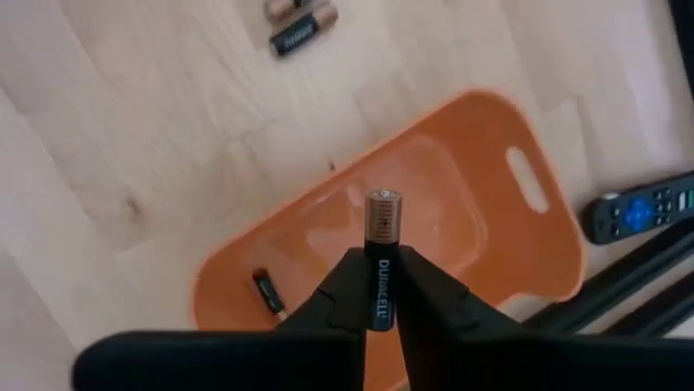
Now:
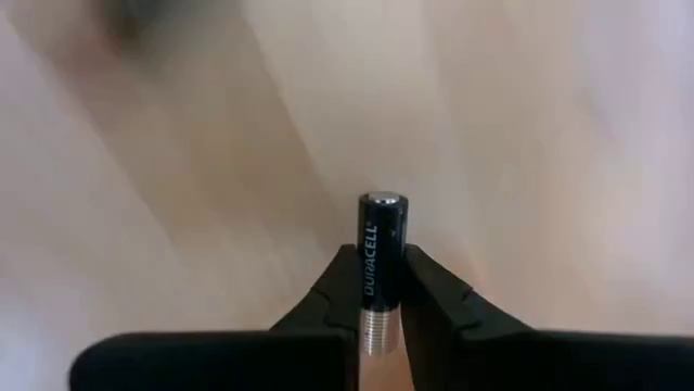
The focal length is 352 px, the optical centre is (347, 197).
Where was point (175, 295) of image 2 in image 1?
[245, 69]
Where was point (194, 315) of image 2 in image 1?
[254, 83]
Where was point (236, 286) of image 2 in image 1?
[276, 67]
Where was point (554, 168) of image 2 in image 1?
[435, 16]
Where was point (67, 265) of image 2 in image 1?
[198, 45]
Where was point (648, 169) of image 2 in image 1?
[491, 22]
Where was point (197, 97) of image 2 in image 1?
out of view
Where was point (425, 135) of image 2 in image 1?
out of view
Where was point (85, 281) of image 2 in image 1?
[204, 55]
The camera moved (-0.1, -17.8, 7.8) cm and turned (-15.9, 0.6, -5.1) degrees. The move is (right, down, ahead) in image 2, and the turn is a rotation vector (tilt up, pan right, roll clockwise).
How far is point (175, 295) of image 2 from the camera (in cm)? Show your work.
Same point in image 1: (245, 69)
Lens distortion: small
Without the rotation = (245, 69) rotated by (15.9, -0.6, 5.1) degrees = (242, -69)
Disparity in y = -69 - 295 = -364 px
Pixels from centre = -69 - 197 = -266 px
Depth = (focal length * move down - pixels from centre * move ahead) / disparity = (352 * (-17.8) - (-266) * 7.8) / (-364) = (-6265.6 - (-2074.8)) / (-364) = -4190.8 / (-364) = 11.5 cm
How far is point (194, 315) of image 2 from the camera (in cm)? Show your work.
Same point in image 1: (254, 83)
Lens distortion: small
Without the rotation = (254, 83) rotated by (15.9, -0.6, 5.1) degrees = (253, -49)
Disparity in y = -49 - 315 = -364 px
Pixels from centre = -49 - 197 = -246 px
Depth = (focal length * move down - pixels from centre * move ahead) / disparity = (352 * (-17.8) - (-246) * 7.8) / (-364) = (-6265.6 - (-1918.8)) / (-364) = -4346.8 / (-364) = 11.9 cm
